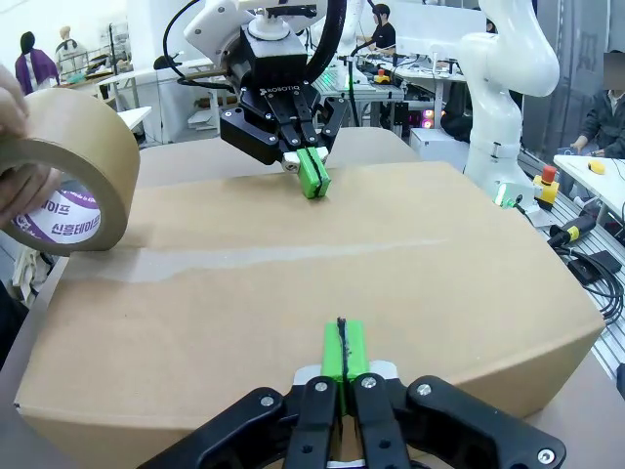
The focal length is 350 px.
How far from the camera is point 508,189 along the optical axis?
662 mm

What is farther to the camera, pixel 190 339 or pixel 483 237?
pixel 483 237

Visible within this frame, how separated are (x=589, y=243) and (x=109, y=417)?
88.2 cm

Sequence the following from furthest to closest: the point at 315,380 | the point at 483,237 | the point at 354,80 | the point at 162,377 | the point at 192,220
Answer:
the point at 354,80 → the point at 192,220 → the point at 483,237 → the point at 162,377 → the point at 315,380

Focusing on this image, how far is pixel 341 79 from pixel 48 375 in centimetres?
226.6

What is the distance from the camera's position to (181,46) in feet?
11.078

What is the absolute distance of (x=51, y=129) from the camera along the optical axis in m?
0.151

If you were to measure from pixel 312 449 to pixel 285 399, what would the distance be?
0.027 meters

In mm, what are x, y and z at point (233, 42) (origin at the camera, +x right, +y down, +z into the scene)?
(-75, -192, 304)

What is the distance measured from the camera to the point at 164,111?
3127 mm

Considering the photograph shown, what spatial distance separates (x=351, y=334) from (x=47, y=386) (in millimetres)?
159

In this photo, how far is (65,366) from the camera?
5.84 inches

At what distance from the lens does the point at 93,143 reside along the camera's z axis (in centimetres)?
17.1

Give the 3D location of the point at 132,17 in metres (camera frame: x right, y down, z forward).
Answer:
(-1.830, -2.274, 2.792)

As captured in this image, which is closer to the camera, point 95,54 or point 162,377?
point 162,377

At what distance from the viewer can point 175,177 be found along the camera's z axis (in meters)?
0.600

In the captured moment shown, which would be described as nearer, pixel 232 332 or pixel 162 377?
pixel 162 377

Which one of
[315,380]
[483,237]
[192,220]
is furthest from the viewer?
[192,220]

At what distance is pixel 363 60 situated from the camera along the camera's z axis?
243.6 centimetres

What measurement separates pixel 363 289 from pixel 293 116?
17.2 centimetres

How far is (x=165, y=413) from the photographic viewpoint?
13.4cm

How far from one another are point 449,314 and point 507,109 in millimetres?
604

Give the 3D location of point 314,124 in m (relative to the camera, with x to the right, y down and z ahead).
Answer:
(0.004, -0.103, 0.309)
